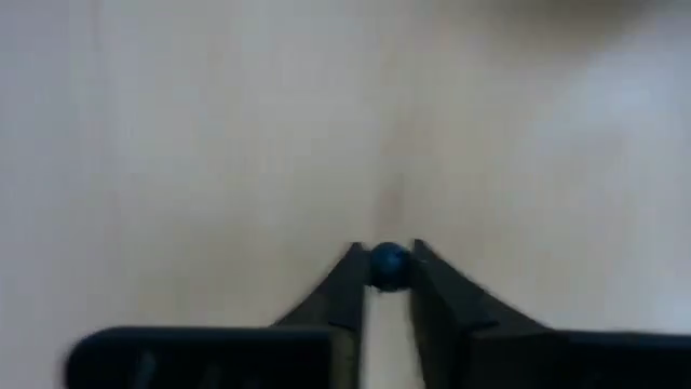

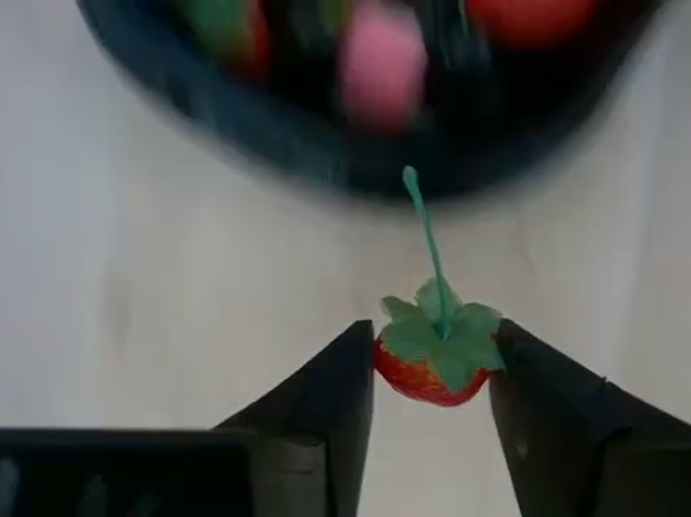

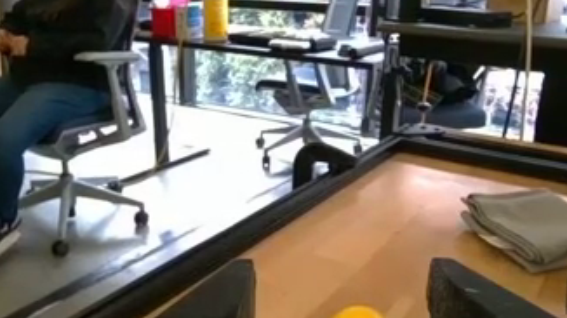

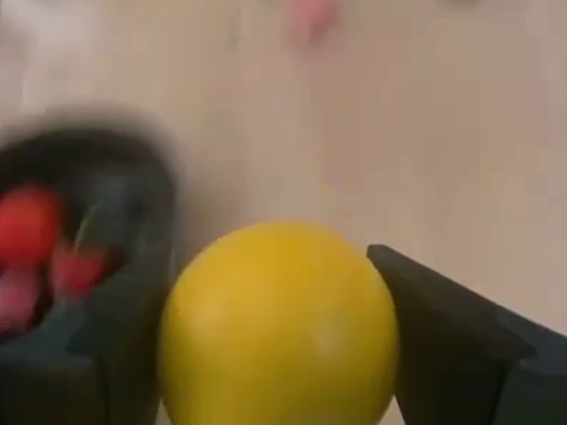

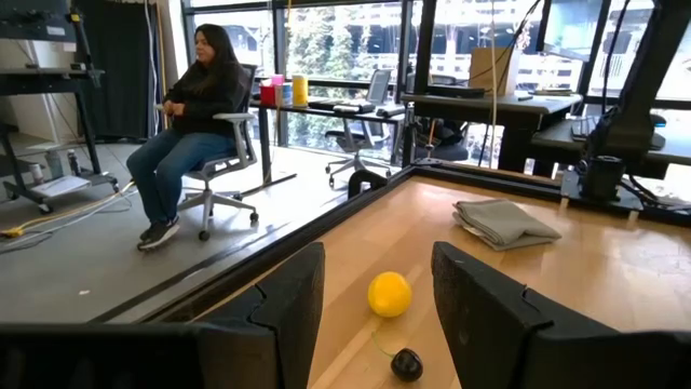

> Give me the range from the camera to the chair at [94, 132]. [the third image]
217.2 centimeters
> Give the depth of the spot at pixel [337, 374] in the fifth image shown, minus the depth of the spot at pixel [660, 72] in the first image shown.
14.4 centimeters
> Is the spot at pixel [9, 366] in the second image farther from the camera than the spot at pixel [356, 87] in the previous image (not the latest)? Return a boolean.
false
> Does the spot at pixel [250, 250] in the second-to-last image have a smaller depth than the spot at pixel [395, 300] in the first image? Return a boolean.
true
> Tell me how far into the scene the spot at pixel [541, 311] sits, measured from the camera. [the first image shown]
14.3 centimeters
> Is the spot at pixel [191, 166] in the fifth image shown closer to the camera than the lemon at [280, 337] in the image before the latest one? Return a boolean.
false
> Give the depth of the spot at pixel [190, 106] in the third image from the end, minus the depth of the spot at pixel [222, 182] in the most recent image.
85.8 centimeters
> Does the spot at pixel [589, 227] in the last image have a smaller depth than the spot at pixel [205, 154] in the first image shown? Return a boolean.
false
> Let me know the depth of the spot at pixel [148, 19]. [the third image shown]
251.3 centimeters
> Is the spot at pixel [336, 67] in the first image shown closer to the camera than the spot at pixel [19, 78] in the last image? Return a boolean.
true
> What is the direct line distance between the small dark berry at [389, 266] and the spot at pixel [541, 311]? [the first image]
8.7 centimeters
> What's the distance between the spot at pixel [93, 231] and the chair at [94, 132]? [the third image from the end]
44.6 centimeters
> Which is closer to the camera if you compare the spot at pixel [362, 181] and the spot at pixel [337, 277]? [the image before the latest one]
the spot at pixel [337, 277]
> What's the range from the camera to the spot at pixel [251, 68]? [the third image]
356.1 centimeters
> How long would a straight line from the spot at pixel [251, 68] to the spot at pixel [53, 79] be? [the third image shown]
166.9 centimeters
